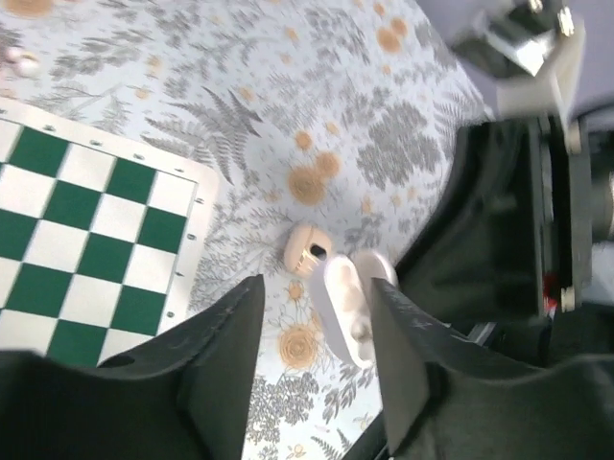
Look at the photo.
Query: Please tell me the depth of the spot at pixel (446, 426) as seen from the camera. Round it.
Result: 6 centimeters
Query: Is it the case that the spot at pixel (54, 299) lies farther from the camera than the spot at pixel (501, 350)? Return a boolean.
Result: False
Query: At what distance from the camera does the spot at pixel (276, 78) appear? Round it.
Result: 48 centimeters
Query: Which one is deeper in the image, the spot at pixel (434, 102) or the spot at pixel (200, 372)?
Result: The spot at pixel (434, 102)
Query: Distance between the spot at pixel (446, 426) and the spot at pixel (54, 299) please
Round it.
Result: 35 centimeters
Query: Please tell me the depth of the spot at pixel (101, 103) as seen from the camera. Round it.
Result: 39 centimeters
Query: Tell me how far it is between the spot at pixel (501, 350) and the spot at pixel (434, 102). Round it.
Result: 35 centimeters
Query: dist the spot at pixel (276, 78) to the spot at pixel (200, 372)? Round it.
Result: 46 centimeters
